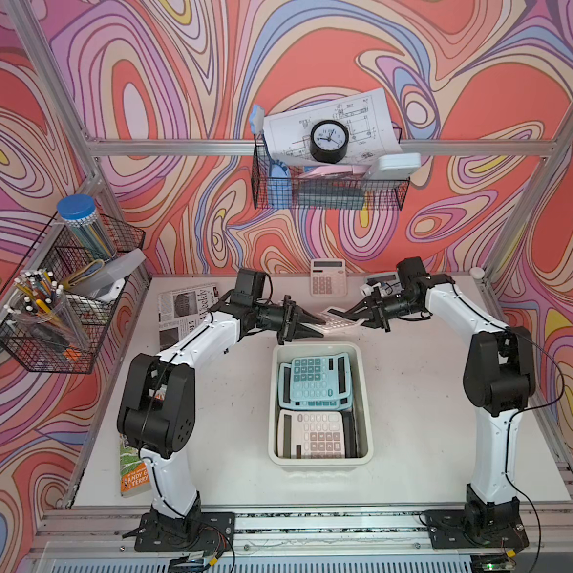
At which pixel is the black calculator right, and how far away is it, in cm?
(349, 424), 81.3 cm
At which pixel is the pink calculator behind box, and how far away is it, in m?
(301, 433), 0.798 m
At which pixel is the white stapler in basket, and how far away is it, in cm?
(106, 286), 73.7 cm
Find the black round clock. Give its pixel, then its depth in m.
(329, 137), 0.799 m
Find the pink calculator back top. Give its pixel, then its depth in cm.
(331, 272), 120.4 cm
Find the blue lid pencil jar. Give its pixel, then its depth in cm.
(78, 210), 70.2 cm
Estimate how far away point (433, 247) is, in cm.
118.7
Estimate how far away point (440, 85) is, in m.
0.830
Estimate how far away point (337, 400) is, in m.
0.839
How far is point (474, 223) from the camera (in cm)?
112.3
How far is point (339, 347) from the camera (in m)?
0.871
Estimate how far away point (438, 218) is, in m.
1.107
